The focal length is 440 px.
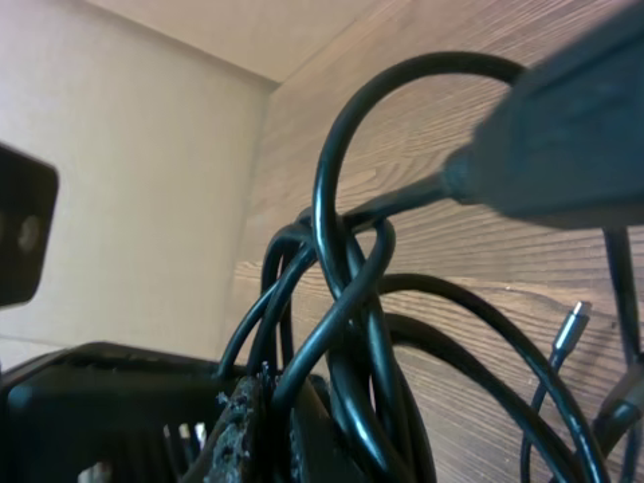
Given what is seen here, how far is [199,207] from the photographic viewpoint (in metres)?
0.908

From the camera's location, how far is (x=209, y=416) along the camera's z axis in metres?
0.112

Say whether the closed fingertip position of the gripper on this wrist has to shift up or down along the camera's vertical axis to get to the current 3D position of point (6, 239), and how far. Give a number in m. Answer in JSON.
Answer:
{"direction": "up", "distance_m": 0.035}

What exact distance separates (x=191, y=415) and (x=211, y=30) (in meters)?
0.799

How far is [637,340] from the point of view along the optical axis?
0.247m

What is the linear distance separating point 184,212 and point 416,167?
585 mm

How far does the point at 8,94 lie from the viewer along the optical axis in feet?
2.440

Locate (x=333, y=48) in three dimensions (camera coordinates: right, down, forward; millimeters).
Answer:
(17, -312, 706)

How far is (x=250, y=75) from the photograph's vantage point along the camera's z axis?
0.958 m

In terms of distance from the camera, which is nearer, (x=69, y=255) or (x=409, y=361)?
(x=409, y=361)

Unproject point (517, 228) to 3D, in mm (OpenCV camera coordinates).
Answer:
(142, -9, 331)

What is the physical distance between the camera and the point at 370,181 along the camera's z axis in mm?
520

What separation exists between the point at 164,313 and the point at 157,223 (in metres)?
0.184

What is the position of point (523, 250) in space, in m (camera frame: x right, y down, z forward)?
(0.143, 0.006, 0.322)

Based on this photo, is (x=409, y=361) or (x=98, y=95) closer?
(x=409, y=361)

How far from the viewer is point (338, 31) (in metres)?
0.699

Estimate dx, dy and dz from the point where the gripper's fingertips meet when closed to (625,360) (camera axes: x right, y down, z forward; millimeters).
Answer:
(172, 30, 155)

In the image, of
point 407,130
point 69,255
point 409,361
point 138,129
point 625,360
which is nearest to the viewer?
point 625,360

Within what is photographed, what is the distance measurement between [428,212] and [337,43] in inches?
16.13

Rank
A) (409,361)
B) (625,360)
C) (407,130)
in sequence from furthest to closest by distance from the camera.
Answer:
(407,130) > (409,361) > (625,360)

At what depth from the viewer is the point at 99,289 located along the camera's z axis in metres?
0.810

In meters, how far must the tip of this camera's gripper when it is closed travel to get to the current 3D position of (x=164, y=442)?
0.039

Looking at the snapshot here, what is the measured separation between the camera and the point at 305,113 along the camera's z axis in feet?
2.470

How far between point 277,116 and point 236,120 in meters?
0.113

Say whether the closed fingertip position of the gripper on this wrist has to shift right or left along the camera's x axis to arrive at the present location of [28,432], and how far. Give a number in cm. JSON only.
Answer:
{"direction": "left", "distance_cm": 5.7}

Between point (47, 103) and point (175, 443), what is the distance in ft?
2.867

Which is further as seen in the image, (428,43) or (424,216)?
(428,43)
